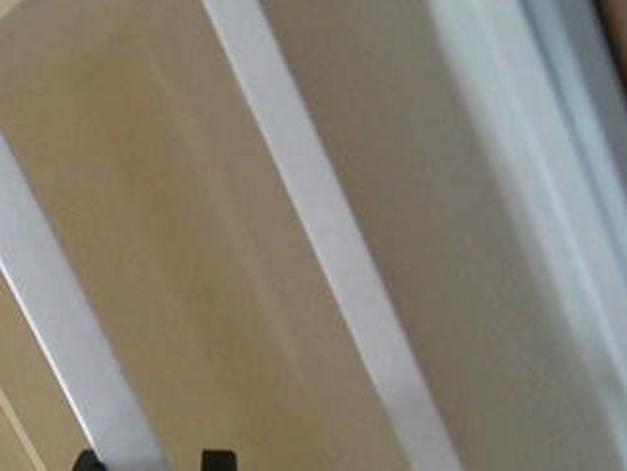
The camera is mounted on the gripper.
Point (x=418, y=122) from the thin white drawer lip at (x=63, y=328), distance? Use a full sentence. Taking depth into account, point (x=418, y=122) and the thin white drawer lip at (x=63, y=328) are 15.0 centimetres apart.
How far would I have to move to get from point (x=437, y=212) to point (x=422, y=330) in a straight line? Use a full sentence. From point (x=437, y=212) to point (x=422, y=330) it is 7.1 centimetres.
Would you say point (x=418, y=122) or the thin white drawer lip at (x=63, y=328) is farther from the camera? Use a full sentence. Comparing how far point (x=418, y=122) and the thin white drawer lip at (x=63, y=328) are from the camera, the farther is point (x=418, y=122).
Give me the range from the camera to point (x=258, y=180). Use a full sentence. The camera sees point (x=258, y=180) at a depth of 19.5 centimetres.
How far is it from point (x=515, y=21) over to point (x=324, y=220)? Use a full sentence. Measured in 3D, the distance from point (x=515, y=21) to point (x=324, y=220) is 7.4 centimetres.
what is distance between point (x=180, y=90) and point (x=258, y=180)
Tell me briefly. Straight-line distance, point (x=180, y=90) to point (x=258, y=180): 5.0 centimetres.
